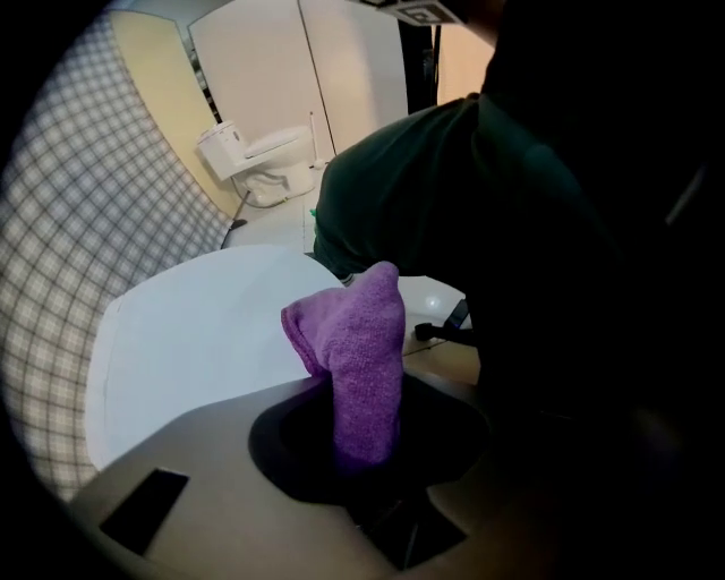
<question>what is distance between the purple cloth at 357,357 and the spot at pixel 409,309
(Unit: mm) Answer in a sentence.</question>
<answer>distance from the purple cloth at 357,357 to the spot at pixel 409,309 is roughly 609 mm</answer>
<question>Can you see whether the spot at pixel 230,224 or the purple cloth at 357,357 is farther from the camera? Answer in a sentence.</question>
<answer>Seen from the camera, of the spot at pixel 230,224 and the purple cloth at 357,357 the further one is the spot at pixel 230,224.</answer>
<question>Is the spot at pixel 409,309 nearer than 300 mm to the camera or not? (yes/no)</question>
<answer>no</answer>
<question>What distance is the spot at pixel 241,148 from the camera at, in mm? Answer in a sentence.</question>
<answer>The spot at pixel 241,148 sits 798 mm from the camera.</answer>
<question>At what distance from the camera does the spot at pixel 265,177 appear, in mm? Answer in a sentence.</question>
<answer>In this image, the depth of the spot at pixel 265,177 is roughly 1021 mm.</answer>
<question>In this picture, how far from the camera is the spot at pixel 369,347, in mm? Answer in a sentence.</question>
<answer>The distance from the camera to the spot at pixel 369,347 is 79 mm.</answer>
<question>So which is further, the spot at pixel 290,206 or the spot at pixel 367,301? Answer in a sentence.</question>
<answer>From the camera's viewpoint, the farther of the spot at pixel 290,206 and the spot at pixel 367,301 is the spot at pixel 290,206.</answer>
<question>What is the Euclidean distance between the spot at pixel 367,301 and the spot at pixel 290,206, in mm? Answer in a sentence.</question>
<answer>The vector from the spot at pixel 367,301 to the spot at pixel 290,206 has a length of 1262 mm.</answer>
